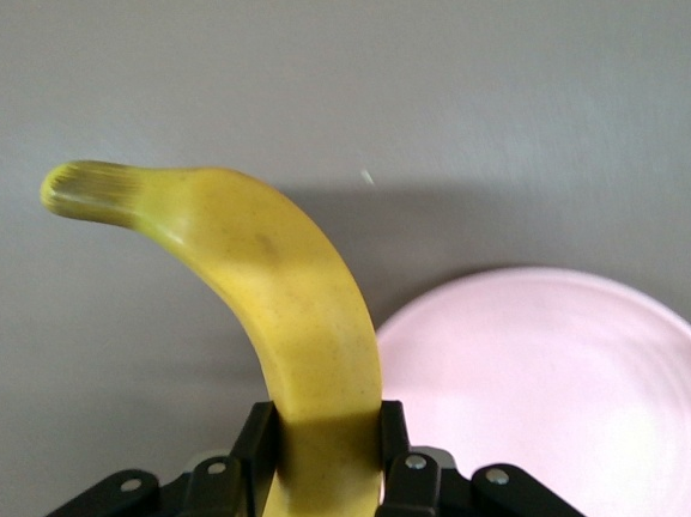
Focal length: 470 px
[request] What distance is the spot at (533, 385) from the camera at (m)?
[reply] About 0.232 m.
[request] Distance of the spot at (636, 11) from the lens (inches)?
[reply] 8.2 in or so.
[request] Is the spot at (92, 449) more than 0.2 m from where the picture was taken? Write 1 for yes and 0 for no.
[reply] 1
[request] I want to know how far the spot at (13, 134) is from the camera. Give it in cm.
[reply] About 28.7 cm.
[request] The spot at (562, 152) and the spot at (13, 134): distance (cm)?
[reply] I get 31.6 cm.
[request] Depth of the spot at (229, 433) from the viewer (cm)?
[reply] 28.6 cm, roughly.
